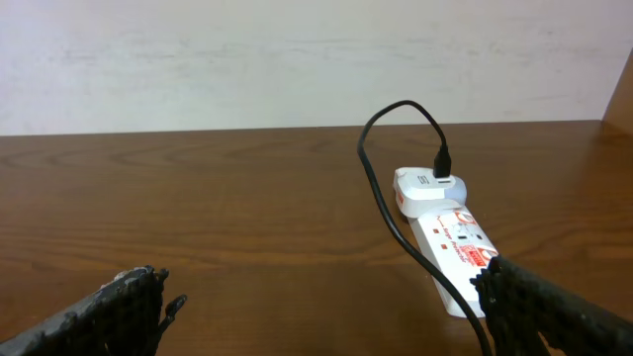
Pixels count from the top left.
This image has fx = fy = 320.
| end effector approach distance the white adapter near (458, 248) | 17 centimetres |
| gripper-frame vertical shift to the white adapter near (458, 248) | Down by 11 centimetres |
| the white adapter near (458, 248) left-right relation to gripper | Right |
